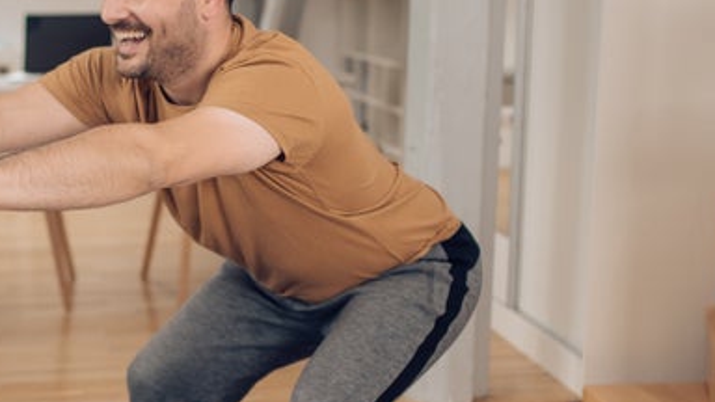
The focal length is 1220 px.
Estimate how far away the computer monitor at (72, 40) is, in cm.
466.4
